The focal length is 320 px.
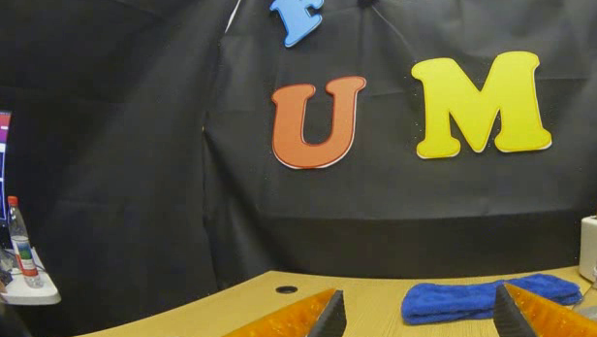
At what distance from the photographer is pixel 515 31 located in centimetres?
57.6

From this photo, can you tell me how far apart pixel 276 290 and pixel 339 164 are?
393 millimetres

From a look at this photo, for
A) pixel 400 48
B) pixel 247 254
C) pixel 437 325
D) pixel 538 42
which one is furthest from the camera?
pixel 247 254

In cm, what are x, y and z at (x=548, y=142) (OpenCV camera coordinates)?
(54.2, -6.9, 51.8)

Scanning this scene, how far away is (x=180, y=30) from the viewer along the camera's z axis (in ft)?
3.202

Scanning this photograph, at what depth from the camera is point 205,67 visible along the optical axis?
1.063 m

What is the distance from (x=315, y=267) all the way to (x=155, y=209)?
521 millimetres

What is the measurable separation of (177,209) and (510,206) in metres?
0.937

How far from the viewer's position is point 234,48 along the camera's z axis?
1.072m

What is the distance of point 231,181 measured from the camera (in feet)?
3.207

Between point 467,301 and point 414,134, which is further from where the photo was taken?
point 414,134

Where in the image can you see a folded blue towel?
(488, 296)

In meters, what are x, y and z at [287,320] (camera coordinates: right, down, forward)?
(-0.010, 0.070, 0.116)

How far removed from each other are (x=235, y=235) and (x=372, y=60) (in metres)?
0.725

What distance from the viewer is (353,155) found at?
0.782 meters

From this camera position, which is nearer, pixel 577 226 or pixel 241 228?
pixel 577 226

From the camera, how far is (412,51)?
2.391ft

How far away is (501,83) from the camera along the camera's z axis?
59.0 centimetres
